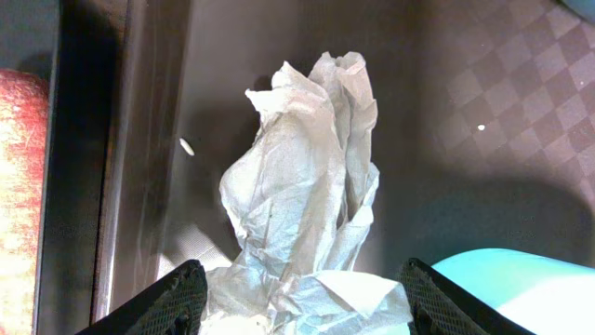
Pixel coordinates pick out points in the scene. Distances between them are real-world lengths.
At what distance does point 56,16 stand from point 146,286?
0.326 feet

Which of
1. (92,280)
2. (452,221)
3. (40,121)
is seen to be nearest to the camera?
(40,121)

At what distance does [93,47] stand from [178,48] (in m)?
0.03

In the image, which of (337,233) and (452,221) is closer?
(337,233)

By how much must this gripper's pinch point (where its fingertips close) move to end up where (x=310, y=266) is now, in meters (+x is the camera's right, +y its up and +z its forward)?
(0.004, 0.005, -0.007)

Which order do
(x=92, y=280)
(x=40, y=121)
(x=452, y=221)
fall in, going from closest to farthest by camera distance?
(x=40, y=121), (x=92, y=280), (x=452, y=221)

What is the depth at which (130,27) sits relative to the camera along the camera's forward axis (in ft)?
0.32

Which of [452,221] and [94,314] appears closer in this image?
[94,314]

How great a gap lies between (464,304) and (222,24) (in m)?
0.11

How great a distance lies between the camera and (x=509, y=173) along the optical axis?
0.433 feet

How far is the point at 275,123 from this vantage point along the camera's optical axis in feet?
0.33

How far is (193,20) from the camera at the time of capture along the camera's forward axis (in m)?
0.10

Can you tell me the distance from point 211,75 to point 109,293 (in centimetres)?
8.7

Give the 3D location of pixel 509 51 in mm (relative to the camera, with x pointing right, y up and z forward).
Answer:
(86, 48, 123)

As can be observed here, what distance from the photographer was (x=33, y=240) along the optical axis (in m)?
0.09

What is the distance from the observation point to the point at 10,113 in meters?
0.08

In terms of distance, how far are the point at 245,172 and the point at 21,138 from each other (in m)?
0.06

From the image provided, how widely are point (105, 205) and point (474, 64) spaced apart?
0.15 meters

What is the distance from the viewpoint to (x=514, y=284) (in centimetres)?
9.6

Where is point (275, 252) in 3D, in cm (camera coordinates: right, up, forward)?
(-0.7, -2.6, 9.2)

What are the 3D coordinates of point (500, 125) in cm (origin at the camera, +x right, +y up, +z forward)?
(8.6, 1.8, 12.8)

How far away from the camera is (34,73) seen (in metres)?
0.10

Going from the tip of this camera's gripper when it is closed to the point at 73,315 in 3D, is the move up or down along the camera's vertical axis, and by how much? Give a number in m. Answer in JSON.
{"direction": "down", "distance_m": 0.019}

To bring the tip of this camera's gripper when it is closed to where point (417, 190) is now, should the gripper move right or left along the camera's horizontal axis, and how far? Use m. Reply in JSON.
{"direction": "right", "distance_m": 0.051}

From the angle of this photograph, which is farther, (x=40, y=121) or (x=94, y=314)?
(x=94, y=314)

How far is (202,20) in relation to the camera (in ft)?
0.35

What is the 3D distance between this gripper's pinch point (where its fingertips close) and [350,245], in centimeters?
2.0
